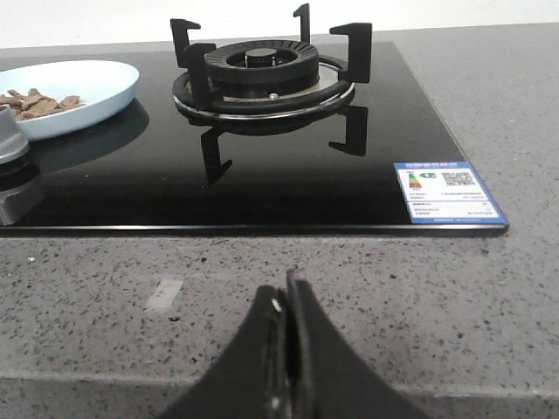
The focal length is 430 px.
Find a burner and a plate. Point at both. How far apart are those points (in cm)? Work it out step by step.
Burner: pixel (271, 78), depth ~ 37.3 cm
Plate: pixel (103, 85), depth ~ 44.2 cm
Offset across the image ~ 17.2 cm
Depth offset = 44.2 - 37.3 = 6.9 cm
Straight-line distance = sqrt(offset across the image**2 + depth offset**2) = sqrt(17.2**2 + 6.9**2) = 18.5 cm
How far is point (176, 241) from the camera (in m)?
0.230
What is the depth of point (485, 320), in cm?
17.4
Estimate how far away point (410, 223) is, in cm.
22.2
